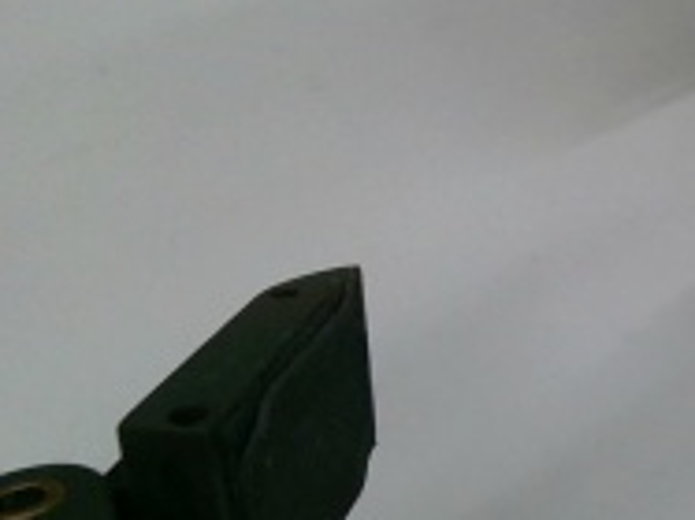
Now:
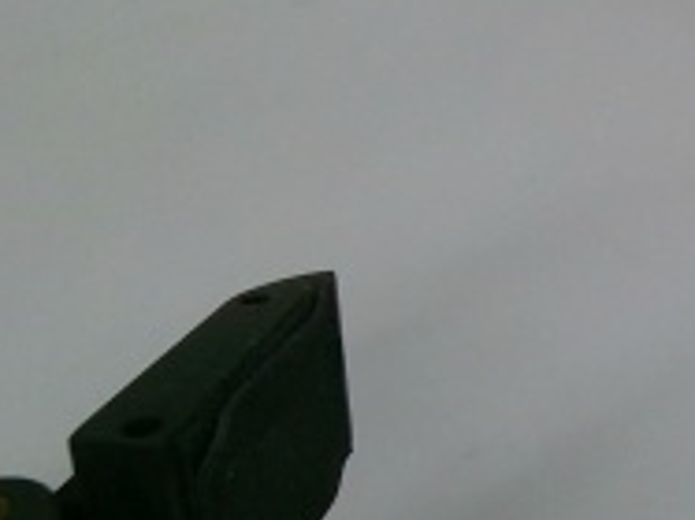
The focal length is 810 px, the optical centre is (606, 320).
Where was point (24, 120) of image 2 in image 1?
[43, 212]
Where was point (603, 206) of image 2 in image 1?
[601, 283]
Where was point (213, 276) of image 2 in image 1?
hidden
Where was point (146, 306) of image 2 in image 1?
hidden
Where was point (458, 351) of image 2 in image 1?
[453, 434]
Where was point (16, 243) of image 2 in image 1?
[31, 334]
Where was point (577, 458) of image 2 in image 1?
out of view
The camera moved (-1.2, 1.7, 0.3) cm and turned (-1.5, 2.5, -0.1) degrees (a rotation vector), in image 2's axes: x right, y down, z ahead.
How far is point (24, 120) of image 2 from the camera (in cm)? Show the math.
Match in image 1: (43, 212)
Lens distortion: too large to triangulate
Depth ≈ 21.3 cm
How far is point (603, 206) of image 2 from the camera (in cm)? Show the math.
Match in image 1: (601, 283)
Lens distortion: small
Corrected for the turn = (601, 283) rotated by (1.5, -2.5, 0.1) degrees = (566, 262)
Parallax in y = 262 - 206 = 56 px
Pixels from centre = 262 - 320 = -58 px
Depth = (focal length · move down - pixels from centre · move ahead) / parallax = (810 · 1.7 - (-58) · 0.3) / 56 = (1377 - (-17.4)) / 56 = 1394.4 / 56 = 24.9 cm
